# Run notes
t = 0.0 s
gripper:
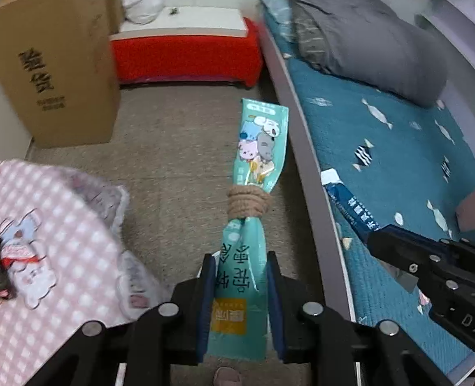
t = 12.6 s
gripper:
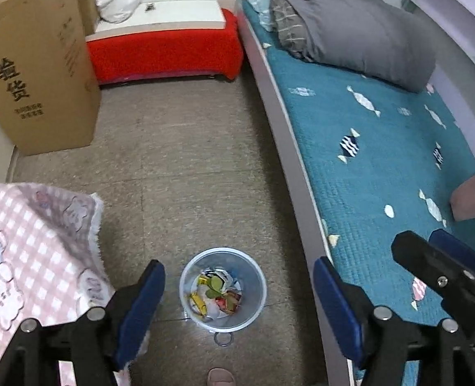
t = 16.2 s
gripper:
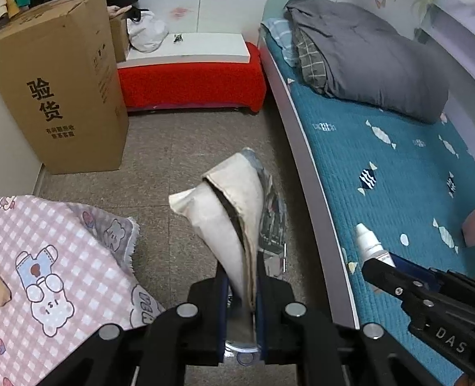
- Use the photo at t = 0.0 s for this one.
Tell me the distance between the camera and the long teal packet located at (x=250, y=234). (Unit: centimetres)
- It's roughly 11.8cm from the lens.
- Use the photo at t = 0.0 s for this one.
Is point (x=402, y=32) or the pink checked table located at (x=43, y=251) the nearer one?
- The nearer one is the pink checked table located at (x=43, y=251).
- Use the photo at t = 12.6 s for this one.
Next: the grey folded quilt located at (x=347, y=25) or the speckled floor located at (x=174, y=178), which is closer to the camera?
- Going with the grey folded quilt.
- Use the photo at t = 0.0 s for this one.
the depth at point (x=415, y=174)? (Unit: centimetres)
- About 80.9cm from the camera.
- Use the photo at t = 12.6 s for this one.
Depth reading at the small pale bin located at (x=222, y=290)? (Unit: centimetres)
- Approximately 82.9cm.
